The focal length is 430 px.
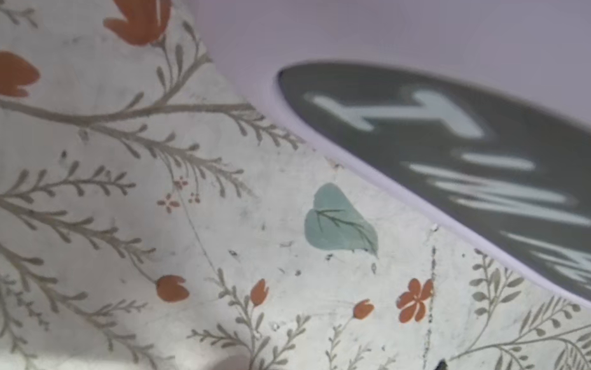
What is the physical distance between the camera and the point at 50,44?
0.09 m

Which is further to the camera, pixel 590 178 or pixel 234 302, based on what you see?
pixel 234 302

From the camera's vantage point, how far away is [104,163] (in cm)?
9.5

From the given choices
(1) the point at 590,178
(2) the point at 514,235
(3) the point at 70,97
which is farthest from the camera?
(2) the point at 514,235

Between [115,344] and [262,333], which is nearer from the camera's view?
[115,344]

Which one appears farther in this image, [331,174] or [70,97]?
[331,174]

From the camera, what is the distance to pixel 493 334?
0.603 feet

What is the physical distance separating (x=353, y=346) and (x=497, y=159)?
0.294ft

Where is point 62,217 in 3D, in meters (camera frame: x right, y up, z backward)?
(-0.054, -0.007, -0.091)

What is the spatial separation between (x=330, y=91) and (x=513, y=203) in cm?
4.2

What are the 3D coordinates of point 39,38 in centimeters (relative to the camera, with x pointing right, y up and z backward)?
(-5.3, 2.8, -8.5)

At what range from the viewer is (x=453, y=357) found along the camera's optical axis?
17.3cm

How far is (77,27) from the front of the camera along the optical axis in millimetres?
89

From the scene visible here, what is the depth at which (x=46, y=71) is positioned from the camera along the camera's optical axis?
0.09 m

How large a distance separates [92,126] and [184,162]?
2.3 cm

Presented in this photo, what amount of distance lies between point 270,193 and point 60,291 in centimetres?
6.0

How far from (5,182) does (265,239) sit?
67 mm

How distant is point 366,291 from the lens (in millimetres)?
145

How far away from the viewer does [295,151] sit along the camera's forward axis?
0.12 metres

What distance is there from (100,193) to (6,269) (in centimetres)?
2.7

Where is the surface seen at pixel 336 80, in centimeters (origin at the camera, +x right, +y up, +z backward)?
(0.5, 1.4, -6.9)

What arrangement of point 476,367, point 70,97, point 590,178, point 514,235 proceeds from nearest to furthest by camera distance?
point 590,178, point 70,97, point 514,235, point 476,367

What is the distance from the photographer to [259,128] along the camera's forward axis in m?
0.12
